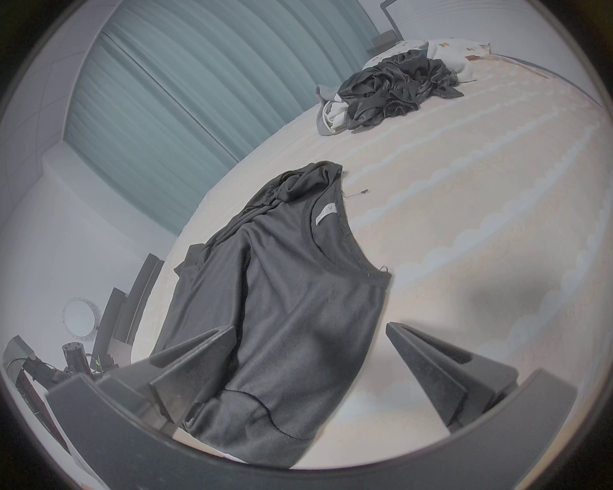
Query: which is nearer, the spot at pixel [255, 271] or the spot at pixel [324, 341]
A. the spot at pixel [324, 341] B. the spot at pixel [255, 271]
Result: A
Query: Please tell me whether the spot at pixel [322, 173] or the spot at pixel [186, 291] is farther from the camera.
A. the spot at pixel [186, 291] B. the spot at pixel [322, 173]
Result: A
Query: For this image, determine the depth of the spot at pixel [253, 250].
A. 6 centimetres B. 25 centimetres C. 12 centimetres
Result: B
